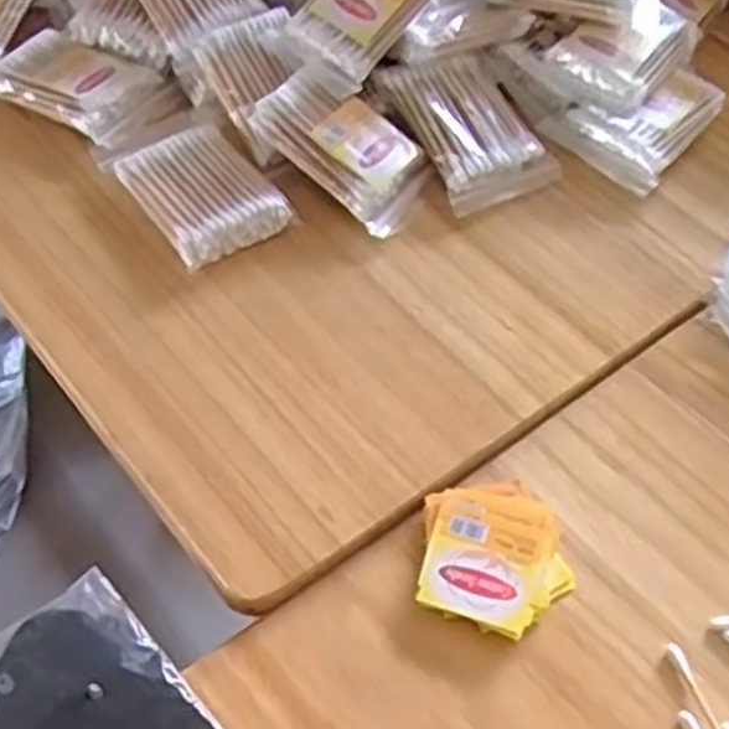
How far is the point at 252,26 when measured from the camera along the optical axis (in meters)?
0.507

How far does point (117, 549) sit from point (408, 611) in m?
0.650

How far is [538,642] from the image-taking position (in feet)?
1.136

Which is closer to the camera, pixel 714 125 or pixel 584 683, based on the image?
pixel 584 683

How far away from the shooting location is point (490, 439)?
397 mm

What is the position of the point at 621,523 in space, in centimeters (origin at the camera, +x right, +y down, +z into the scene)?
(10.2, 6.3, 37.9)

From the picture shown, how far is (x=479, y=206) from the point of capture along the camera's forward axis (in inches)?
18.74

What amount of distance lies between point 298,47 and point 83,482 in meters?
0.595

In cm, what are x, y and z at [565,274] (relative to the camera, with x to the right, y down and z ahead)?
(9.5, -4.2, 45.7)

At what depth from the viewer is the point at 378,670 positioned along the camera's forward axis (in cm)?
33.9

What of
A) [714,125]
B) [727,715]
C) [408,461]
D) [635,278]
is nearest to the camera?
[727,715]

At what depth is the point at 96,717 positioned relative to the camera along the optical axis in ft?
1.062

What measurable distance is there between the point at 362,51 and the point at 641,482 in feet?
0.810

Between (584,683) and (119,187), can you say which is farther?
(119,187)

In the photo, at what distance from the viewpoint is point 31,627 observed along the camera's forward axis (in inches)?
13.42

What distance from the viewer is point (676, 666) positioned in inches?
13.39

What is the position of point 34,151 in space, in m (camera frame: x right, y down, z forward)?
(-0.170, -0.109, 0.501)

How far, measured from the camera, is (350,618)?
0.350 metres

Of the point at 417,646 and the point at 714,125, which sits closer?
the point at 417,646

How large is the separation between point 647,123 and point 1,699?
39.4cm

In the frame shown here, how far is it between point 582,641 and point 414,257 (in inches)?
7.66

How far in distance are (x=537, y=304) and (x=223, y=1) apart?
237 millimetres

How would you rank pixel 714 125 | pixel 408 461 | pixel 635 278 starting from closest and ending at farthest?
pixel 408 461 → pixel 635 278 → pixel 714 125
